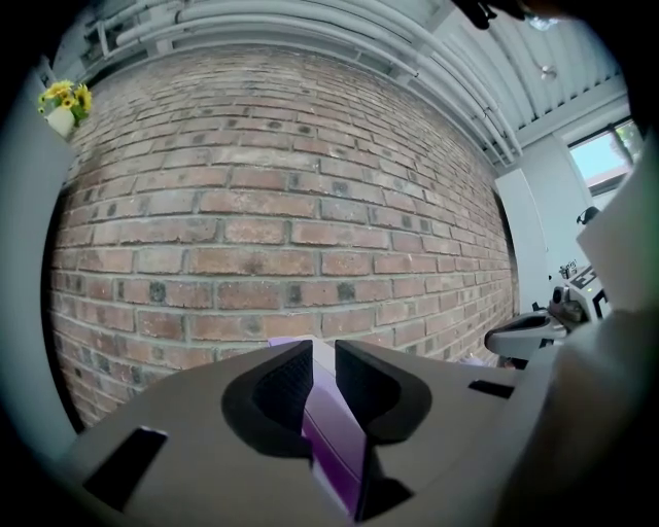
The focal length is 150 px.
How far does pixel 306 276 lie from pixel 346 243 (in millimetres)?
111

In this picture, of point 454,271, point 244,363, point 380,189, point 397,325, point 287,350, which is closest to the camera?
point 244,363

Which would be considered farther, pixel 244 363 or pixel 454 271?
pixel 454 271

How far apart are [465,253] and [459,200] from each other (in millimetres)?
264

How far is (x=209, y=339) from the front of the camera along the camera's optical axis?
0.216 metres

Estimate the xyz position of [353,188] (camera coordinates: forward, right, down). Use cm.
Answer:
(35.6, 6.3, -18.2)

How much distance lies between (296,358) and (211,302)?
9.09 inches

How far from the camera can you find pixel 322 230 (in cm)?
31.3

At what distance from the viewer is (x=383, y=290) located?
1.118 ft

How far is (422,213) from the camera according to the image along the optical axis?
1.421ft

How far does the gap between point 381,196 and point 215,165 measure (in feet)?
1.325

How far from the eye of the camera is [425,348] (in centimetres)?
36.5

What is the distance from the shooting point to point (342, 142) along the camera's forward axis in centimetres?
37.2

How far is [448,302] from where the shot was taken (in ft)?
1.383

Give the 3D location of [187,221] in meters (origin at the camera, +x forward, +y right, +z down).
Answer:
(0.228, -0.263, -0.078)

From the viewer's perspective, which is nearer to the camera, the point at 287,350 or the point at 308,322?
the point at 287,350

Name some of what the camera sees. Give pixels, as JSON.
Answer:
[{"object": "purple folder", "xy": [334, 443]}]

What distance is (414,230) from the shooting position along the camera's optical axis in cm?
40.6
